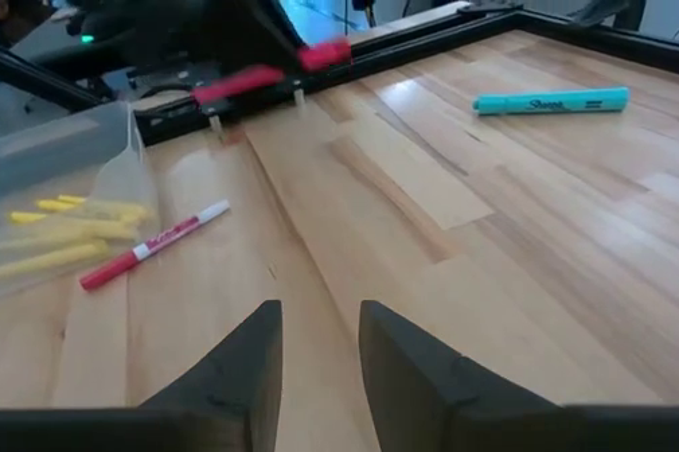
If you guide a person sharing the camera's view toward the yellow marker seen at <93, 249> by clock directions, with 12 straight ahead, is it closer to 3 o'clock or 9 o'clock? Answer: 9 o'clock
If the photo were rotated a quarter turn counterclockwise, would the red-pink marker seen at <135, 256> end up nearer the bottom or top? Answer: bottom
